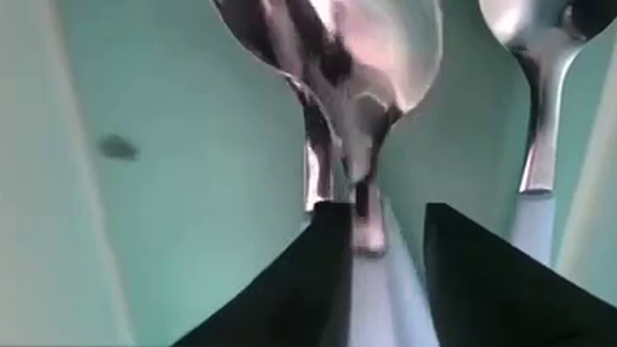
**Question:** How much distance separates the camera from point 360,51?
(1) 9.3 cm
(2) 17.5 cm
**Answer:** (1) 9.3 cm

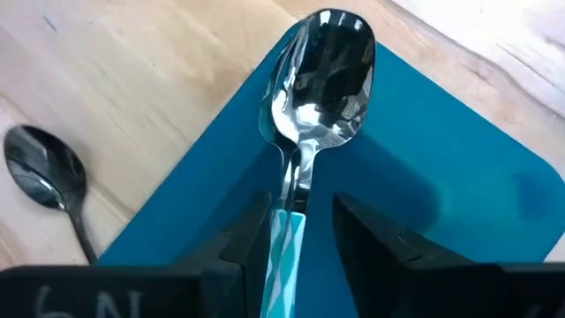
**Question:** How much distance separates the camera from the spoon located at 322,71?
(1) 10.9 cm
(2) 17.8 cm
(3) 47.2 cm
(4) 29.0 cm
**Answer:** (1) 10.9 cm

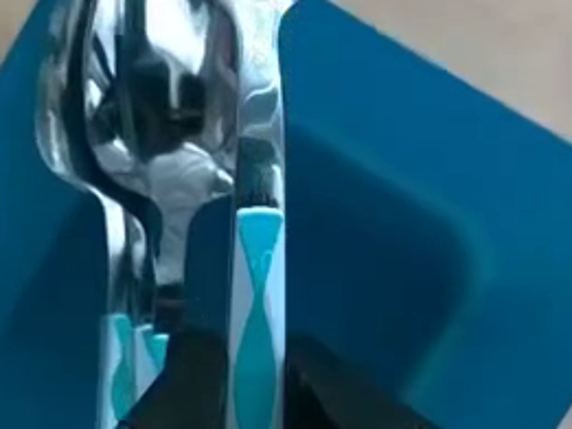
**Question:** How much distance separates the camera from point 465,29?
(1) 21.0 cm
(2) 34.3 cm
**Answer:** (1) 21.0 cm

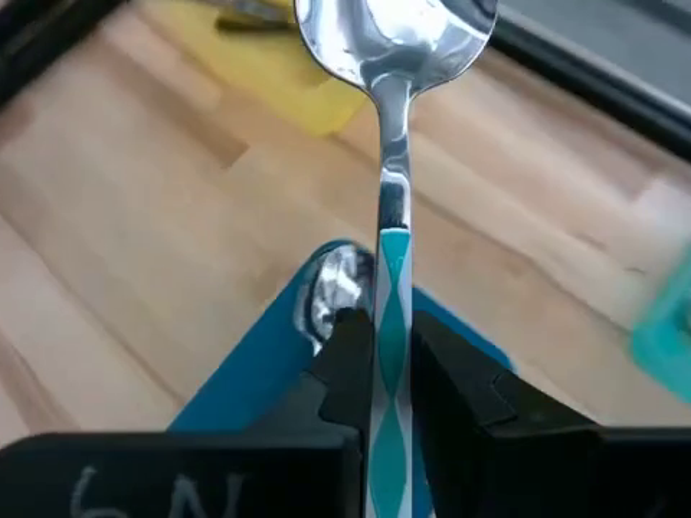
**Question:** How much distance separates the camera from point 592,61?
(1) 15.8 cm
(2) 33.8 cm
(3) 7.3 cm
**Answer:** (2) 33.8 cm

